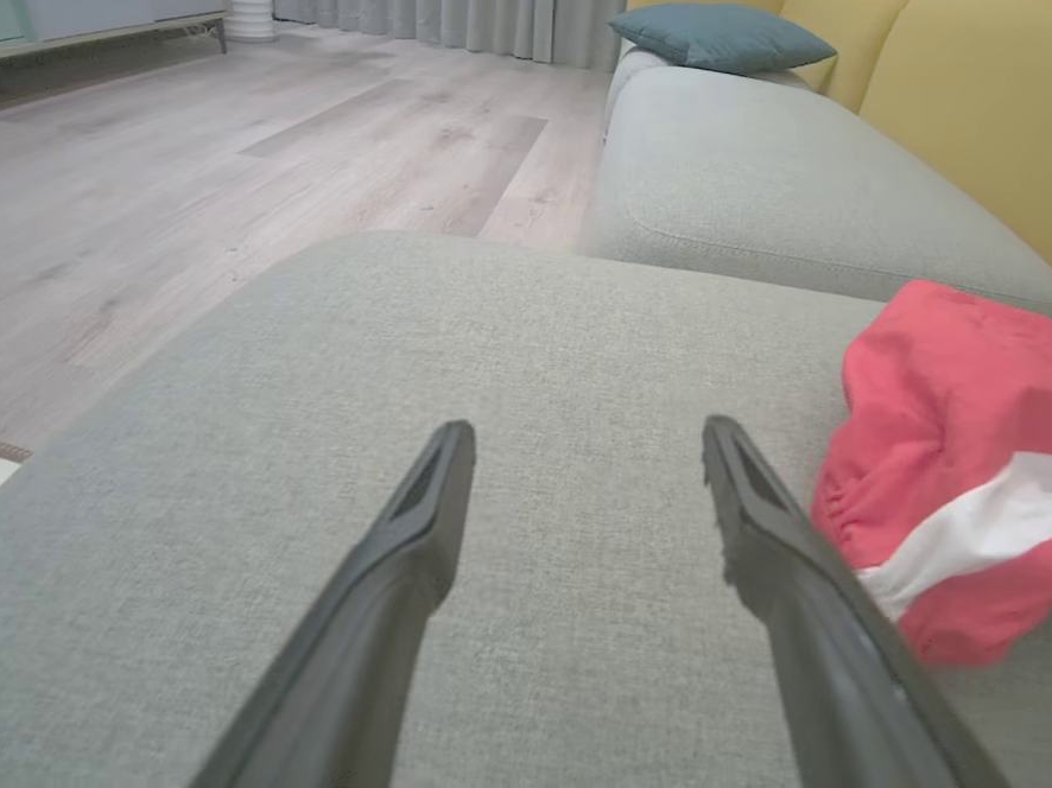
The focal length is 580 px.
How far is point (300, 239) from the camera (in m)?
1.189
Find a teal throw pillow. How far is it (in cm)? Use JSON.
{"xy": [720, 39], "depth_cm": 148.4}
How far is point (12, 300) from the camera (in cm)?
89.9
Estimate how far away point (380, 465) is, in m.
0.246
